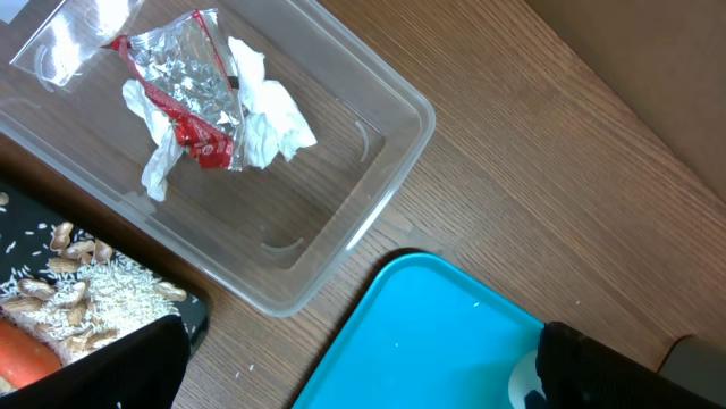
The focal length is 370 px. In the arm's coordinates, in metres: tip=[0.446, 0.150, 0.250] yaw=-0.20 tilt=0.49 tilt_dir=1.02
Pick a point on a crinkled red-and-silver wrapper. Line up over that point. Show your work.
Crinkled red-and-silver wrapper: pixel (177, 57)
Spot straight below the gripper: (313, 241)
Gap right in the image ≈ -0.104 m
Gap up in the image ≈ 0.142 m
Image right, in the arm's axes = (cos(yaw), sin(yaw)) = (cos(-0.20), sin(-0.20)) = (0.980, -0.199)
Image up, in the arm's axes = (-sin(yaw), cos(yaw)) = (0.199, 0.980)
Move = gap right * image right + gap up * image up = -0.104 * (0.980, -0.199) + 0.142 * (0.199, 0.980) = (-0.074, 0.160) m
Target = tip + move = (0.446, 0.150) + (-0.074, 0.160) = (0.372, 0.310) m
Distance to move = sqrt((-0.074)^2 + 0.160^2) = 0.176 m
Lined up before the move (within 0.02 m)? 0.176 >= 0.02, so no
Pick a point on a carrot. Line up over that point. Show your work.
Carrot: pixel (28, 359)
Spot straight below the gripper: (313, 241)
Gap right in the image ≈ -0.220 m
Gap up in the image ≈ -0.089 m
Image right, in the arm's axes = (cos(yaw), sin(yaw)) = (cos(-0.20), sin(-0.20)) = (0.980, -0.199)
Image up, in the arm's axes = (-sin(yaw), cos(yaw)) = (0.199, 0.980)
Move = gap right * image right + gap up * image up = -0.220 * (0.980, -0.199) + (-0.089) * (0.199, 0.980) = (-0.233, -0.043) m
Target = tip + move = (0.446, 0.150) + (-0.233, -0.043) = (0.213, 0.107) m
Distance to move = sqrt((-0.233)^2 + (-0.043)^2) = 0.237 m
Lined up before the move (within 0.02 m)? 0.237 >= 0.02, so no
